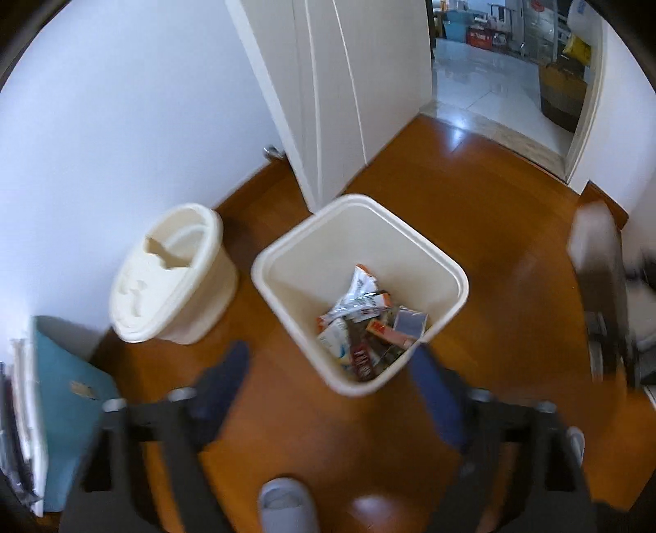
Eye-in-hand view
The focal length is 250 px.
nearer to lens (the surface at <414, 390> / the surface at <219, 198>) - the surface at <414, 390>
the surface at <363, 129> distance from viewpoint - 0.679 metres
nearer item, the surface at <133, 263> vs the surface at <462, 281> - the surface at <462, 281>
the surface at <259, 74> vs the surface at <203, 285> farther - the surface at <203, 285>
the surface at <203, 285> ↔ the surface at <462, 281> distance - 0.491 metres
